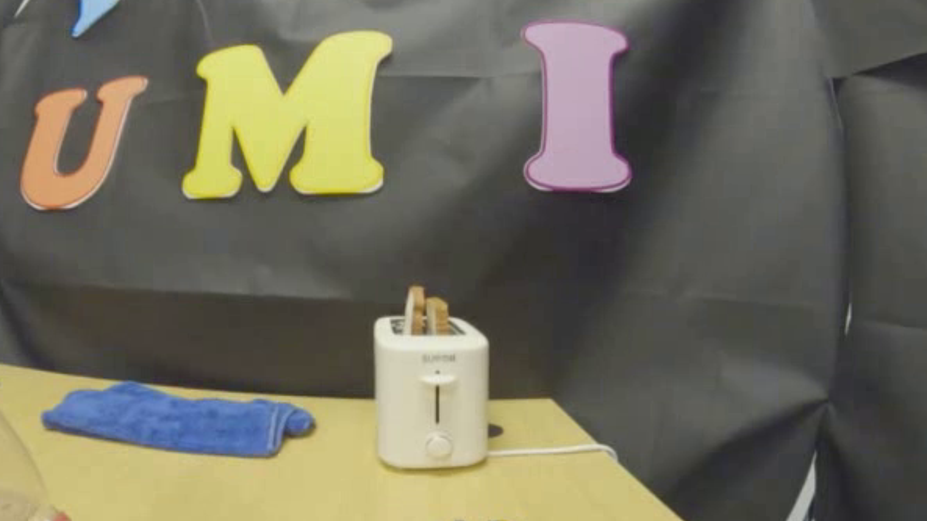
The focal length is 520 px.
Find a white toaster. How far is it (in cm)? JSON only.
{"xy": [433, 366], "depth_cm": 52.8}
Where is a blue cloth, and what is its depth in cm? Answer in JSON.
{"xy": [135, 413], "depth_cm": 56.4}
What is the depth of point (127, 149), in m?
0.688
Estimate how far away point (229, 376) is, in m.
0.769
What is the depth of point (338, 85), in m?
0.672
